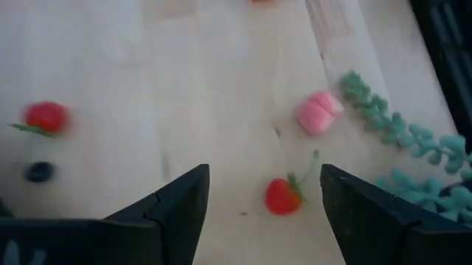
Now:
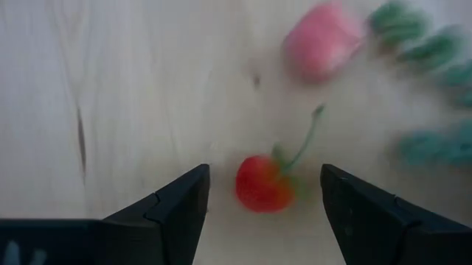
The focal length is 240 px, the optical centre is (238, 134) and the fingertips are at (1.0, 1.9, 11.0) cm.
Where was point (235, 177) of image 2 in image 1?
[265, 191]
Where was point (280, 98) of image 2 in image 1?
[292, 143]
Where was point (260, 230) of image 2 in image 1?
[279, 227]
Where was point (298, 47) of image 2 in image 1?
[304, 114]
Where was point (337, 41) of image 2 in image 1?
[327, 113]
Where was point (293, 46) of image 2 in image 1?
[301, 113]
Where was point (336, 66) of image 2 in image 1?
[327, 127]
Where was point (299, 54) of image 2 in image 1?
[304, 118]
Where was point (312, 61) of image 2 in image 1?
[312, 123]
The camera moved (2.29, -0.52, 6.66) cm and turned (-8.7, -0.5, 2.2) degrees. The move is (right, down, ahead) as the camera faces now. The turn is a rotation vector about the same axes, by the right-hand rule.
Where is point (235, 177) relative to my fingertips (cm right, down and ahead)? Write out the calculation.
In image 1: (265, 191)
Lens distortion: small
With the camera's turn undone = (265, 191) rotated by (8.7, 0.5, -2.2) degrees = (268, 153)
Disparity in x = 268 − 235 = 33 px
Pixels from centre = 268 − 238 = 30 px
Depth = (focal length × move right − pixels from centre × move ahead) / disparity = (240 × 2.29 − 30 × 6.66) / 33 = (549.6 − 199.8) / 33 = 349.8 / 33 = 10.6 cm
Right of the camera = (x − centre x) × depth / focal length = (235 − 238) × 10.6 / 240 = -0.1 cm
Down from the camera = (y − centre y) × depth / focal length = (177 − 134) × 10.6 / 240 = 1.9 cm
From the fingertips = (right, down, depth) − fingertips = (-0.1, 1.9, 10.6) − (1.0, 1.9, 11.0) = (-1.1, 0.0, -0.4) cm
Between the fingers? yes
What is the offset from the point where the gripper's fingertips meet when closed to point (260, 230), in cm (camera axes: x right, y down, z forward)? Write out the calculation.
In image 1: (279, 227)
Lens distortion: small
With the camera's turn undone = (279, 227) rotated by (8.7, 0.5, -2.2) degrees = (282, 186)
Disparity in y = 186 − 230 = -44 px
Pixels from centre = 186 − 134 = 52 px
Depth = (focal length × move down − pixels from centre × move ahead) / disparity = (240 × (-0.52) − 52 × 6.66) / (-44) = (-124.8 − 346.32) / (-44) = -471.12 / (-44) = 10.7 cm
Right of the camera = (x − centre x) × depth / focal length = (260 − 238) × 10.7 / 240 = 1.0 cm
Down from the camera = (y − centre y) × depth / focal length = (230 − 134) × 10.7 / 240 = 4.3 cm
From the fingertips = (right, down, depth) − fingertips = (1.0, 4.3, 10.7) − (1.0, 1.9, 11.0) = (0.0, 2.4, -0.3) cm
Between the fingers? no
